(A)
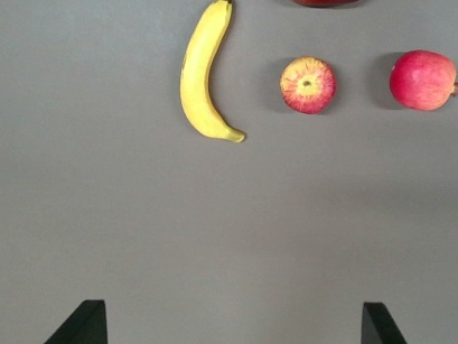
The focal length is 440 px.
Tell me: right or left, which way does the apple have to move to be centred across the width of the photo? left
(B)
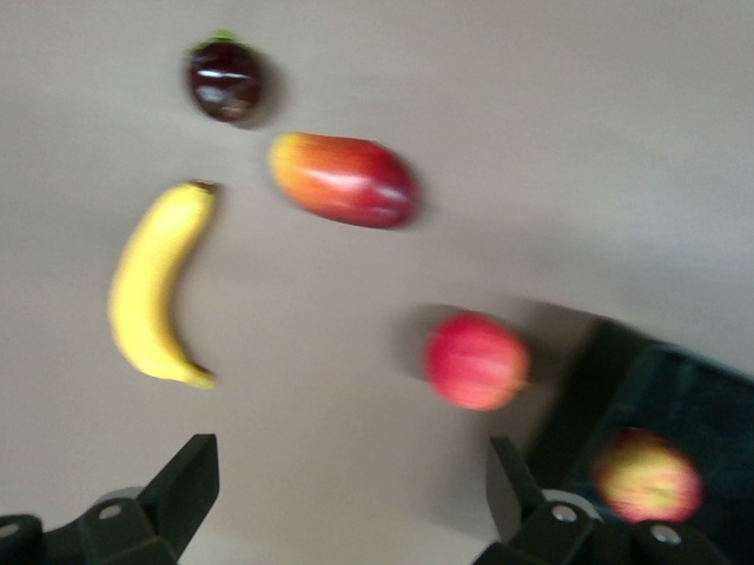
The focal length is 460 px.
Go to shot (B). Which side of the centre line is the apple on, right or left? right
